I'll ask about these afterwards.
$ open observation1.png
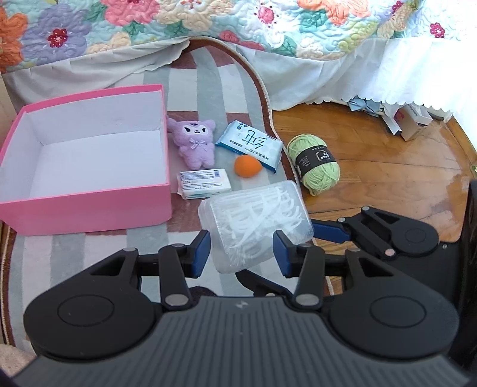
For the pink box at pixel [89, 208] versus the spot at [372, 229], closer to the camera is the spot at [372, 229].
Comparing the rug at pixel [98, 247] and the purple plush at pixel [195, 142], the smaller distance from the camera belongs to the rug.
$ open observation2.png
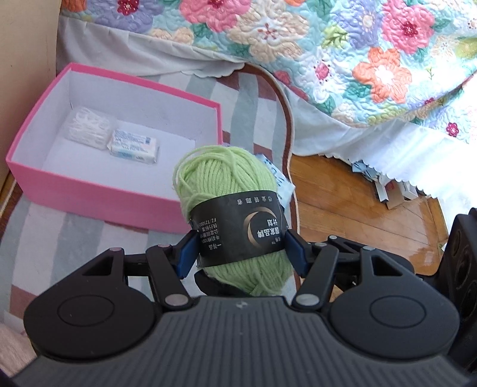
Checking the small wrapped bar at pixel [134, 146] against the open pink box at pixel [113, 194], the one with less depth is the open pink box.
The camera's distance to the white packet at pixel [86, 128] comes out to 0.300 metres.
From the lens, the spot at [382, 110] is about 0.457 metres away.
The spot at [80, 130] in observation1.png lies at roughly 0.336 metres from the camera.
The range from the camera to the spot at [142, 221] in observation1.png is 0.289 metres.
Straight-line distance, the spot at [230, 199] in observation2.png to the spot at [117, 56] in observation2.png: 0.446 metres.
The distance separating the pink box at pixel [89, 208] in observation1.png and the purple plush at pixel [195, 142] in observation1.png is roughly 0.208 metres.
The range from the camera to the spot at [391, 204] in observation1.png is 0.485 metres.
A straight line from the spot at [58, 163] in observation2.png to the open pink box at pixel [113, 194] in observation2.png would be 0.170 metres long.
